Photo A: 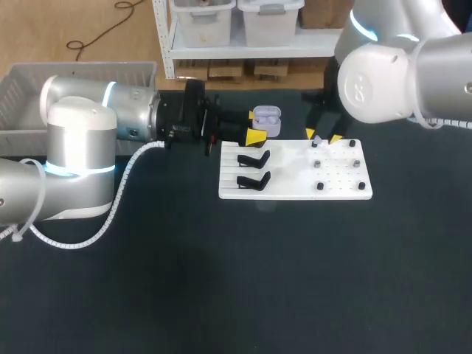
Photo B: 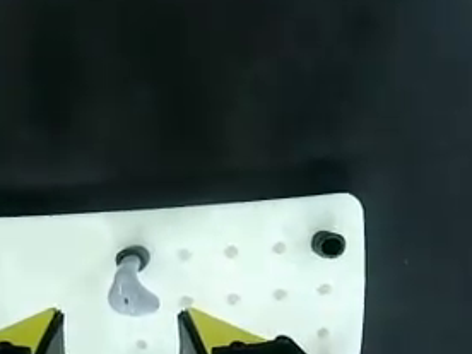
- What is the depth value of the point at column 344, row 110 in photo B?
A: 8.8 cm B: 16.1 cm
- B
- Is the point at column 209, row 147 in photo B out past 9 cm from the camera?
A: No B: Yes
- B
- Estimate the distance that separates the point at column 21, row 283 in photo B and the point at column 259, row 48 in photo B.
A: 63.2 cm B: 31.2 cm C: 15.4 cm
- C
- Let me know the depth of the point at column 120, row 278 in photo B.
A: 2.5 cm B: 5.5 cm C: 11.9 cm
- C
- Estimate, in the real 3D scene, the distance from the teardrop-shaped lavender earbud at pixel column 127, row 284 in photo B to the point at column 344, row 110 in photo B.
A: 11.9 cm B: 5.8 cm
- A
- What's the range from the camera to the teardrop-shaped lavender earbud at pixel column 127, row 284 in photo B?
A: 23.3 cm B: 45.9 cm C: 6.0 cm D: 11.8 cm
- D
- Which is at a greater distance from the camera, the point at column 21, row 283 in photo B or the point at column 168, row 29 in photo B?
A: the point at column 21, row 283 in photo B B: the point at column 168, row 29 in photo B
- B
